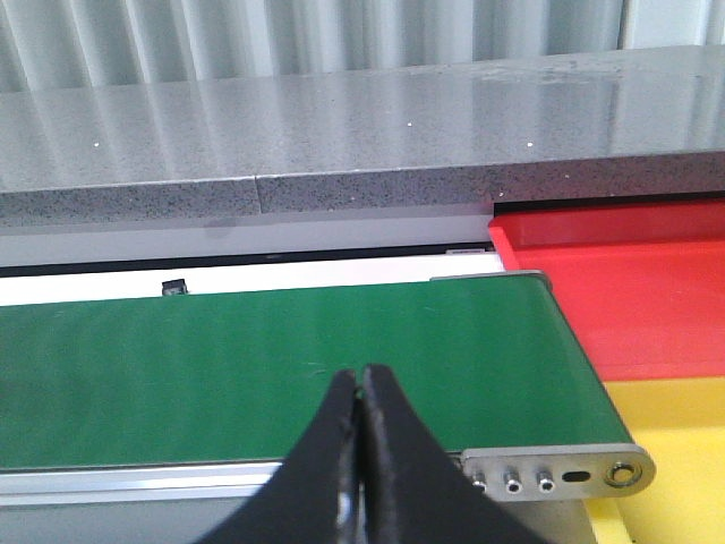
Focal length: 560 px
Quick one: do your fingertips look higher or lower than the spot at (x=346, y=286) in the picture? The fingertips are lower in the picture.
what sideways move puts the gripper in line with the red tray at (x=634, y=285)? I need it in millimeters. 228 millimeters to the right, approximately.
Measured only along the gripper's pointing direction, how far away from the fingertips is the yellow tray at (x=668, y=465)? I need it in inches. About 6.0 inches, forward only.
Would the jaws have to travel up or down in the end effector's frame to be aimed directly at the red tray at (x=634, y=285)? To aim directly at the red tray at (x=634, y=285), the end effector must shift, in its own frame, down.
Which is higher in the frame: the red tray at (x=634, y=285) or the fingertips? In the frame, the red tray at (x=634, y=285) appears higher than the fingertips.
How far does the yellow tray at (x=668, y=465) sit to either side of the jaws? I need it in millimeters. 166 millimeters to the right to line up with the yellow tray at (x=668, y=465).
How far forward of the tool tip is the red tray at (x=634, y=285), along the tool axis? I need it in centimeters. Roughly 34.1 centimeters ahead of the tips.
